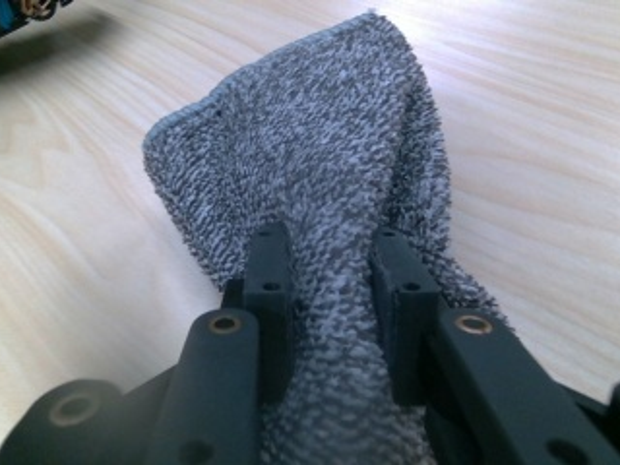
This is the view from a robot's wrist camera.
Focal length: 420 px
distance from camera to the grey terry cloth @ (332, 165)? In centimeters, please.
Maybe 10.5 cm.

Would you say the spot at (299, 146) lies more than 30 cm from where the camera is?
No.

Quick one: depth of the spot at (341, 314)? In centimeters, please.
Approximately 8.6 cm.

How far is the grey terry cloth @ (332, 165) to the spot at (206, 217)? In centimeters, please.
Straight line: 4.1 cm.

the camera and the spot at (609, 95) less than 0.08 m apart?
No.

